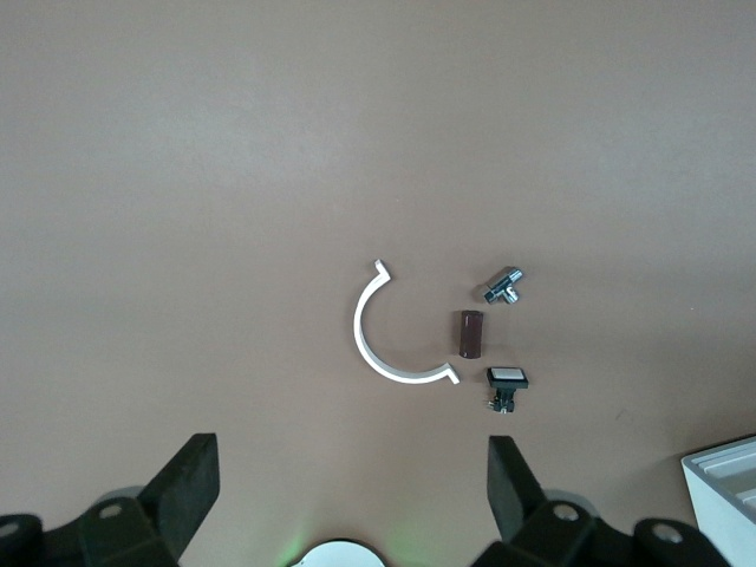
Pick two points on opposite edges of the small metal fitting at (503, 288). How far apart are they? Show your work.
Physical span ≈ 4.2 cm
Endpoints: (503, 269), (503, 300)
Apparent span = 300 - 269 = 31 px
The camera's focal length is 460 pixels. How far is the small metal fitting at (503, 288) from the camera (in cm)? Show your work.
Distance = focal length · physical span / apparent span = 460 · 4.2 / 31 = 62.3 cm
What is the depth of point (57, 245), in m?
0.627
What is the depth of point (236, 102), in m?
0.582
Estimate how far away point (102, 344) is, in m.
0.654
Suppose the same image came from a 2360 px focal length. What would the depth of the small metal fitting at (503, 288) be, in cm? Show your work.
Distance = focal length · physical span / apparent span = 2360 · 4.2 / 31 = 319.7 cm
